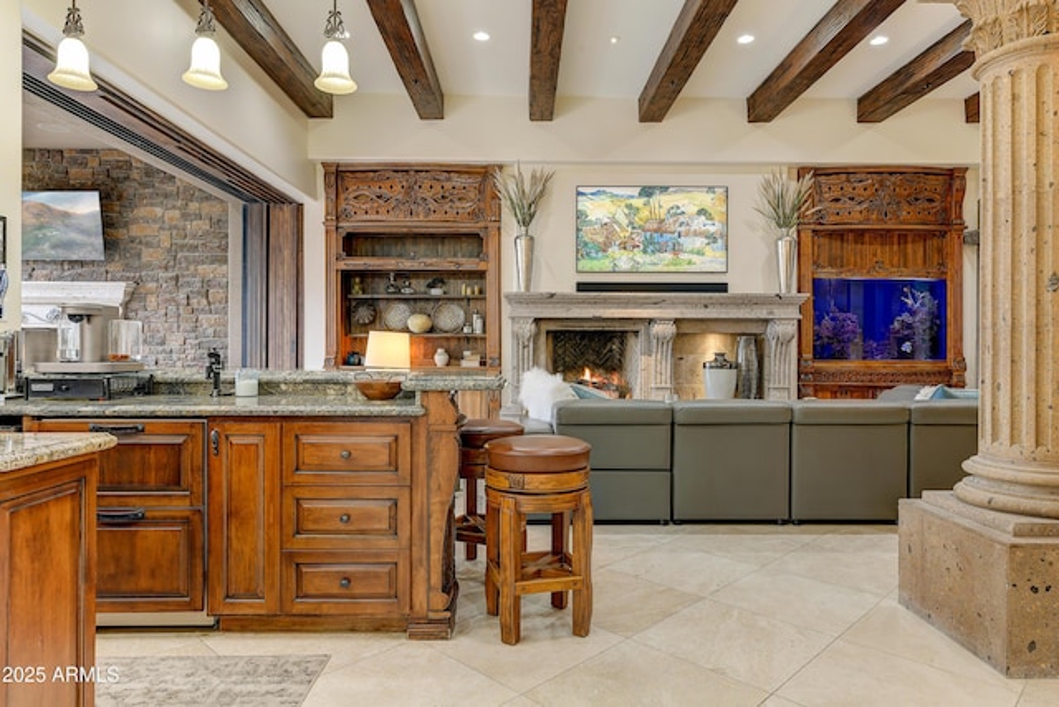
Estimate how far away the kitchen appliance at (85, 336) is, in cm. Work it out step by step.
Endpoints: (61, 318), (117, 318)
Real size ≈ 24.8 cm
Size in pixels = 117 − 61 = 56 px
Focal length ≈ 610 px
Depth = focal length × real size ÷ size in pixels = 610 × 24.8 ÷ 56 = 270.1 cm
